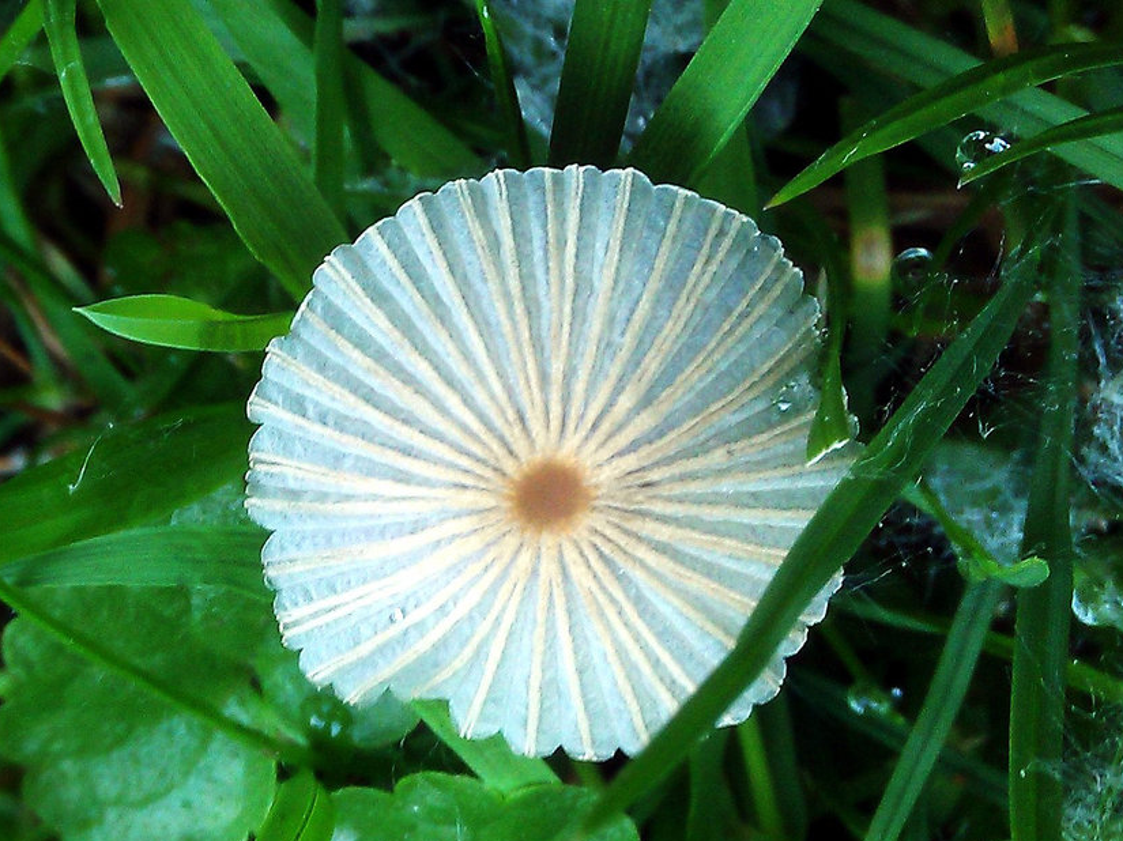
**Edge to edge, how wide is the white mushroom cap at x=541, y=456? (in centimeters)**
2.4 cm

